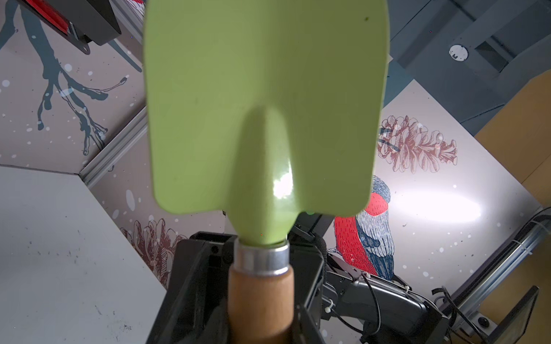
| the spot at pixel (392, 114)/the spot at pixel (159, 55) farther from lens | spot at pixel (392, 114) |
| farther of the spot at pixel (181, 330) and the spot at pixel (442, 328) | spot at pixel (442, 328) |
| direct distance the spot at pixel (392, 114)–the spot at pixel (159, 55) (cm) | 83.3 |
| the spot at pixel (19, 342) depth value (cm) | 31.2 |
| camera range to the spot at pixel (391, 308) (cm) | 33.1 |
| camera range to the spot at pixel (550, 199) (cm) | 84.6 |
